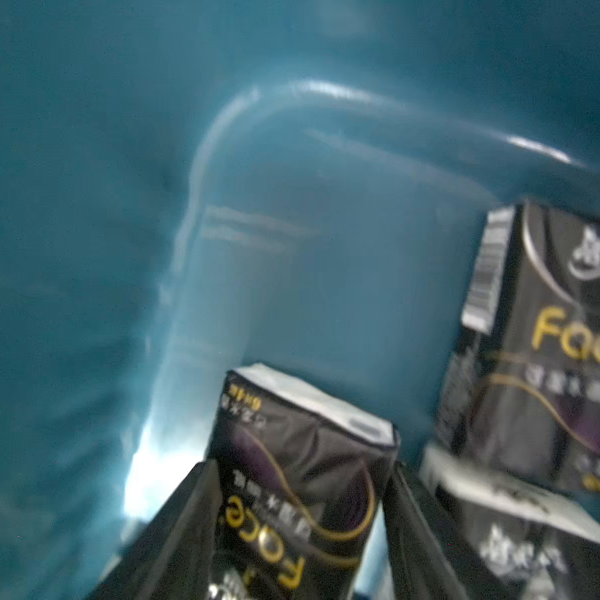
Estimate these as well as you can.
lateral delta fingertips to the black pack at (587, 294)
0.074 meters right
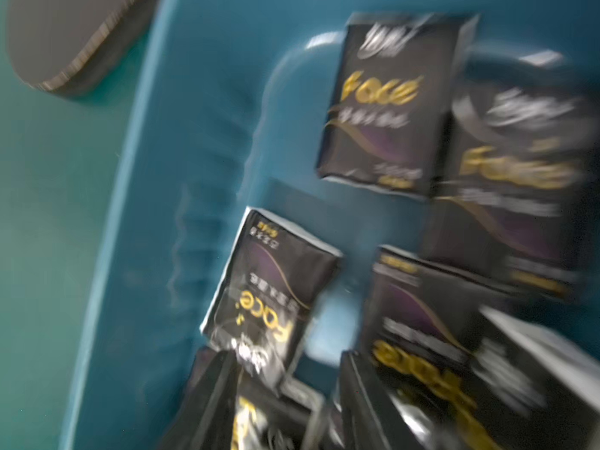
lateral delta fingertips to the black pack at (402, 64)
0.047 meters right
